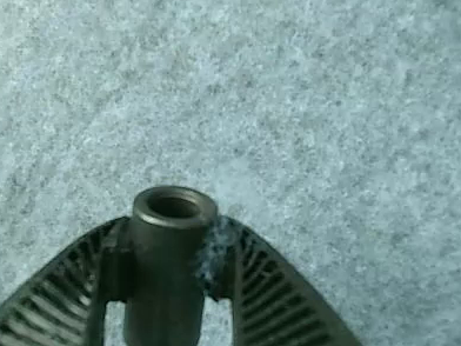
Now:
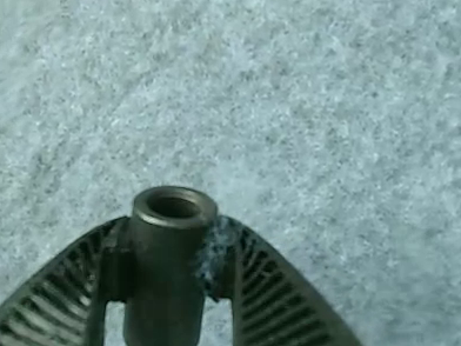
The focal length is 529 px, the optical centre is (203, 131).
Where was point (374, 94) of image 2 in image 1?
[338, 103]
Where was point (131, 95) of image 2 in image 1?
[101, 113]
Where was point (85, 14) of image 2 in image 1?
[54, 35]
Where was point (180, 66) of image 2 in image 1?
[148, 83]
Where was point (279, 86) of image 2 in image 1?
[245, 98]
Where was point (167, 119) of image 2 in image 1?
[137, 135]
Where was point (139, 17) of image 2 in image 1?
[106, 35]
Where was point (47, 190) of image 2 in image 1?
[23, 210]
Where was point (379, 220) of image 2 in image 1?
[346, 227]
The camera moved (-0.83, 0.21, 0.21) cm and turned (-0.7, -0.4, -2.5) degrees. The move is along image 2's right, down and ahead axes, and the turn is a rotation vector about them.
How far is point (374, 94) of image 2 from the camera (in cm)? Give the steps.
Match in image 1: (338, 103)
Lens distortion: small
Corrected for the turn = (338, 103) rotated by (0.7, 0.4, 2.5) degrees = (343, 102)
Parallax in x = 343 - 374 = -31 px
Pixels from centre = 343 - 203 = 140 px
Depth = (focal length * move right - pixels from centre * move ahead) / parallax = (529 * (-0.83) - 140 * 0.21) / (-31) = (-439.07 - 29.4) / (-31) = -468.47 / (-31) = 15.1 cm
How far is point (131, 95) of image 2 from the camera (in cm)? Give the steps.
Match in image 1: (101, 113)
Lens distortion: small
Corrected for the turn = (101, 113) rotated by (0.7, 0.4, 2.5) degrees = (106, 102)
Parallax in x = 106 - 131 = -25 px
Pixels from centre = 106 - 203 = -97 px
Depth = (focal length * move right - pixels from centre * move ahead) / parallax = (529 * (-0.83) - (-97) * 0.21) / (-25) = (-439.07 - (-20.37)) / (-25) = -418.7 / (-25) = 16.7 cm
